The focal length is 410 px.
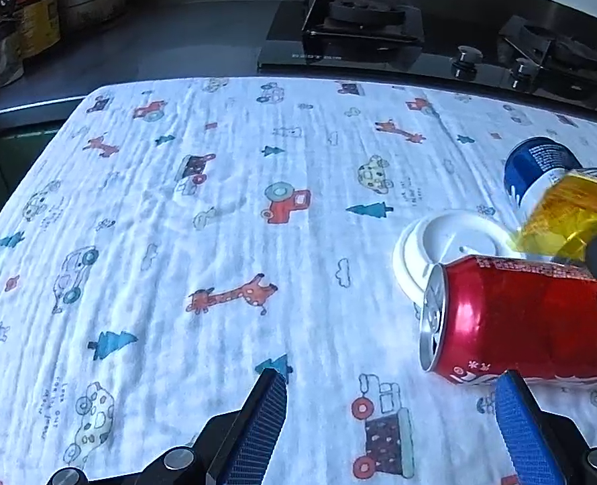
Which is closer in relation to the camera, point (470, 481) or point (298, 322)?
point (470, 481)

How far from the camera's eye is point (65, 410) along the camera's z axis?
0.593ft

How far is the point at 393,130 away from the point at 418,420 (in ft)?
0.909

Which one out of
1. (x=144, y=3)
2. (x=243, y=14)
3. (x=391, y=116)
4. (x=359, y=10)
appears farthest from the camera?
(x=144, y=3)

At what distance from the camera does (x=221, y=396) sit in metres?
0.191

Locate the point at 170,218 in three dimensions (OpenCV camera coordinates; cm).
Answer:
(-9.1, -1.8, 28.2)

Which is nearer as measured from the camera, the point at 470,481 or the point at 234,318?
the point at 470,481

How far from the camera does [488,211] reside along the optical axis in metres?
0.292

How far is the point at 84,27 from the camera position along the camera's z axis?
0.681m

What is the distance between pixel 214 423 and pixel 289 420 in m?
0.100

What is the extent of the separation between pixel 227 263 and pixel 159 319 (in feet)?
0.181

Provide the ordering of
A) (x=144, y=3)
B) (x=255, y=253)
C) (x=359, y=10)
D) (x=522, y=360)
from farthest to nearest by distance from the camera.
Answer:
(x=144, y=3), (x=359, y=10), (x=255, y=253), (x=522, y=360)

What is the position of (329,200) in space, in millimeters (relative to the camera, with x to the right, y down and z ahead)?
(22, -30, 297)

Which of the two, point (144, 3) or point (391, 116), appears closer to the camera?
point (391, 116)

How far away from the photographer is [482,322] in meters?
0.156

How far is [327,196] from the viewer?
0.984ft

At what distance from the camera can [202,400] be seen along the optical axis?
19.0 cm

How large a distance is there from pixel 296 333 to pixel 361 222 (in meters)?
0.100

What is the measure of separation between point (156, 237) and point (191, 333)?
0.268ft

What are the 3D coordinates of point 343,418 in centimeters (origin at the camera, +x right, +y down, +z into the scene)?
(1.9, 8.3, 18.2)

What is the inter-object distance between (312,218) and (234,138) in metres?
0.126

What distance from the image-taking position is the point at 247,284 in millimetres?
241

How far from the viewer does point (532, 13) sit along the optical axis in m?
0.798
